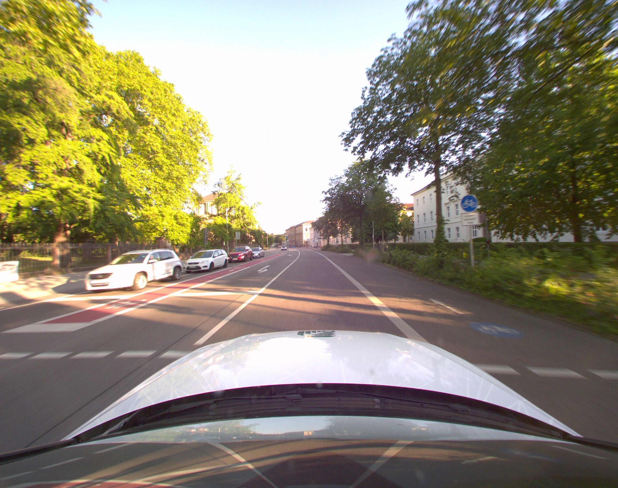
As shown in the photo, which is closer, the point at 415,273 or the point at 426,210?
the point at 415,273

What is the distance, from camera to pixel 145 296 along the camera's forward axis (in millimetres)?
7952

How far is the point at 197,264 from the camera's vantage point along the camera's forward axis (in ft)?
48.0

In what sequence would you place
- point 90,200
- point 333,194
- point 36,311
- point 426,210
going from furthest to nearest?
point 426,210 → point 333,194 → point 90,200 → point 36,311

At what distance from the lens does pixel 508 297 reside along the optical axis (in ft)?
19.1

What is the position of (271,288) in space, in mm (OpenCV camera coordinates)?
(-1469, 1606, 8222)

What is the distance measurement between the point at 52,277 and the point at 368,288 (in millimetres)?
18446

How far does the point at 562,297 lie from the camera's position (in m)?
4.76

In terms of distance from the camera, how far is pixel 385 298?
6463 mm

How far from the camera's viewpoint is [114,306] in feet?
22.0

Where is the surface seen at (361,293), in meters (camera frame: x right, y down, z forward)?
(1.50, 1.55, 7.17)

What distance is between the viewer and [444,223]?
10744 millimetres

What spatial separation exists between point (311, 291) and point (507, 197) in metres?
13.7

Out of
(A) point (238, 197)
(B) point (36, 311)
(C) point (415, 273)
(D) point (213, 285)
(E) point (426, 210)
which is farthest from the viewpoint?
(A) point (238, 197)

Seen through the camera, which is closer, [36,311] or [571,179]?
[36,311]

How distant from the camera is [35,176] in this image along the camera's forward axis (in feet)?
53.7

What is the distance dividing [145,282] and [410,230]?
2827 inches

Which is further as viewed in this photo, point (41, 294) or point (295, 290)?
point (41, 294)

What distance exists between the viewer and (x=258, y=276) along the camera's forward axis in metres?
11.8

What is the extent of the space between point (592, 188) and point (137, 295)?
72.1 ft

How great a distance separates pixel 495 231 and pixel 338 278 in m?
12.7

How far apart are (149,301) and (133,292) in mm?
2857

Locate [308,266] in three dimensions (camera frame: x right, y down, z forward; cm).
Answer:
(-33, 165, 1581)
